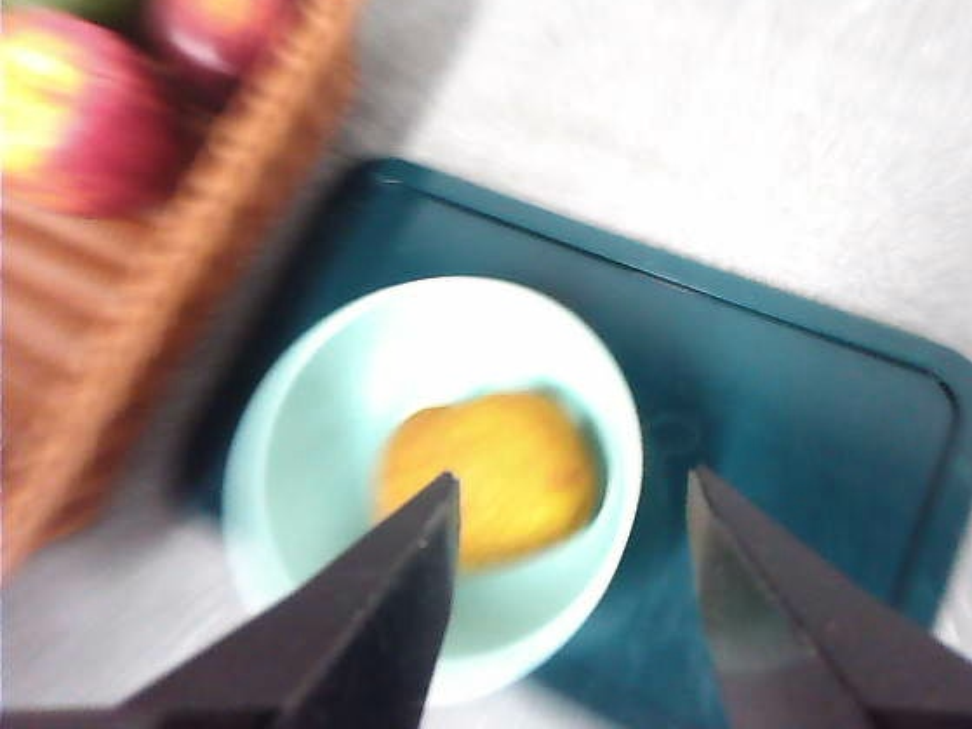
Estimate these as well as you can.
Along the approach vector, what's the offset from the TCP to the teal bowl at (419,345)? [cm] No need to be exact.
14 cm
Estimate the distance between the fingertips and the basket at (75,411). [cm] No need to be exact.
20 cm
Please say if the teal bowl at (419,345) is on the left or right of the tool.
Left
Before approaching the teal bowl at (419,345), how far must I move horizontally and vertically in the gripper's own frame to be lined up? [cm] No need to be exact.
Left: 5 cm; down: 4 cm
